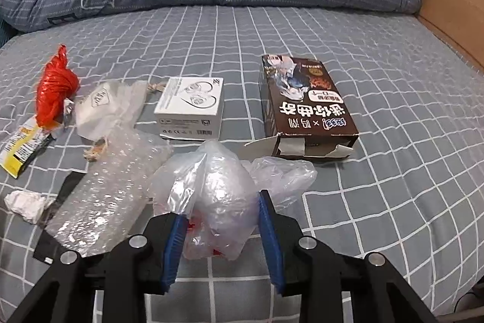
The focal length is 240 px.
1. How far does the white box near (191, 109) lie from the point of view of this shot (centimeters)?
24.9 cm.
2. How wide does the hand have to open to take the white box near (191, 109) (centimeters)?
7.5 cm.
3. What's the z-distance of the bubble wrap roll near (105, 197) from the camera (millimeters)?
179 mm.
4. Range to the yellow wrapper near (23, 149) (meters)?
0.244 m.
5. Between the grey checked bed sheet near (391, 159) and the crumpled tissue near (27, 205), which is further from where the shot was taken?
The grey checked bed sheet.
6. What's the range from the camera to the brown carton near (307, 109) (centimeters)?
24.0 cm.
